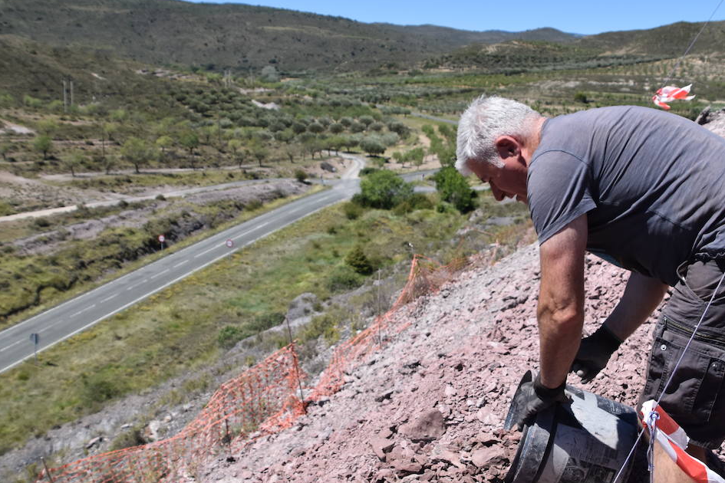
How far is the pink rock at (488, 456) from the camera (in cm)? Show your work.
Edges: (470, 461), (505, 450)
True size ≈ 17.9 cm
Size in pixels = √((505 − 470)² + (461 − 450)²) = 37 px
Focal length ≈ 590 px
Distance from the camera = focal length × true size / size in pixels = 590 × 17.9 / 37 = 285.4 cm
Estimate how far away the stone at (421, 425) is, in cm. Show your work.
Edges: (399, 434), (443, 416)
True size ≈ 27.1 cm
Size in pixels = √((443 − 399)² + (434 − 416)²) = 48 px
Distance from the camera = focal length × true size / size in pixels = 590 × 27.1 / 48 = 333.1 cm
